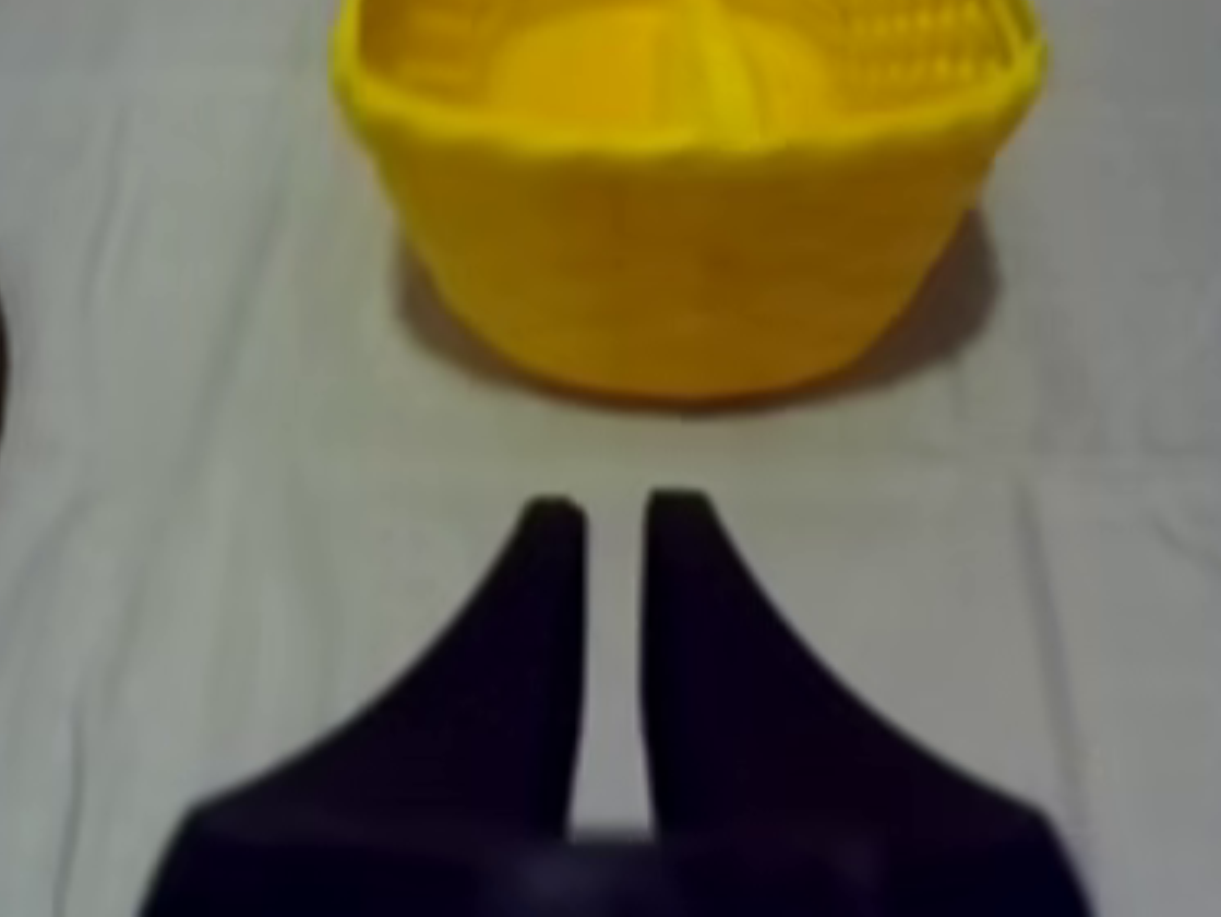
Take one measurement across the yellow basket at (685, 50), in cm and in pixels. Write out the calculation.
True size ≈ 16.7 cm
Opposite edges: (338, 80), (1039, 80)
Size in pixels = 1039 − 338 = 701 px
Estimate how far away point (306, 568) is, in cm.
31.9
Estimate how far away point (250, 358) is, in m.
0.366
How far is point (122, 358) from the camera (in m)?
0.365
